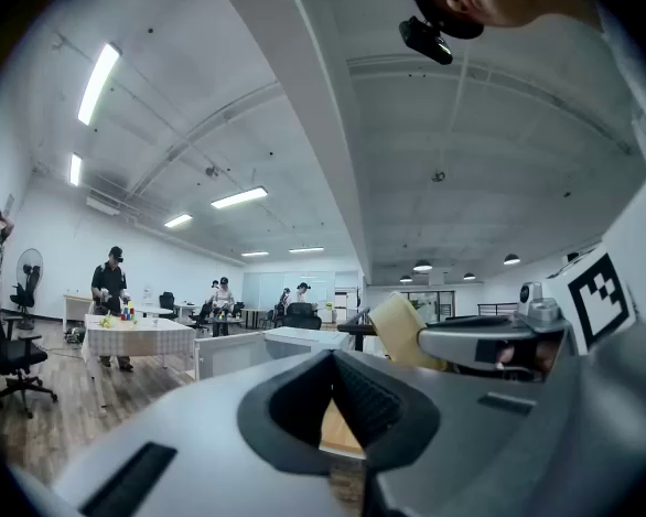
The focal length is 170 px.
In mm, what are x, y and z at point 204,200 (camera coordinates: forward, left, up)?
(3687, 3047, 1532)

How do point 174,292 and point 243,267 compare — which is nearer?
point 174,292

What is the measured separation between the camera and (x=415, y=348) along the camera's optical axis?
148mm

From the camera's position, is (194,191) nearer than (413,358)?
No

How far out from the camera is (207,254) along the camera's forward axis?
528.8 cm

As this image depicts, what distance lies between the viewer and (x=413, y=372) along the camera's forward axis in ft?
0.211

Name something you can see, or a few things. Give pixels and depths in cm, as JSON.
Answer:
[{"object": "container", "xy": [399, 330], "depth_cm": 16.6}]

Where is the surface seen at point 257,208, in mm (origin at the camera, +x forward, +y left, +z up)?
(4205, 1743, 1330)

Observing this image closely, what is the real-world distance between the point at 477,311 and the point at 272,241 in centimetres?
843.8

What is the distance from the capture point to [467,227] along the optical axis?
12.054 feet

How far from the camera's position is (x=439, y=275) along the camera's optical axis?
5.501 meters

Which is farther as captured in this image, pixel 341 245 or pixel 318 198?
pixel 341 245

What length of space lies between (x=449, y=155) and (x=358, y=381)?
3.295 m

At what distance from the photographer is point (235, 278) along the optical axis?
637.9cm

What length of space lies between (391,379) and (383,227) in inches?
181.91

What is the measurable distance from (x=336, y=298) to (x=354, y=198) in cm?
449.9

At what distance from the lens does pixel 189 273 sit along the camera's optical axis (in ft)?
15.022

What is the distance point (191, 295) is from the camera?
178.85 inches
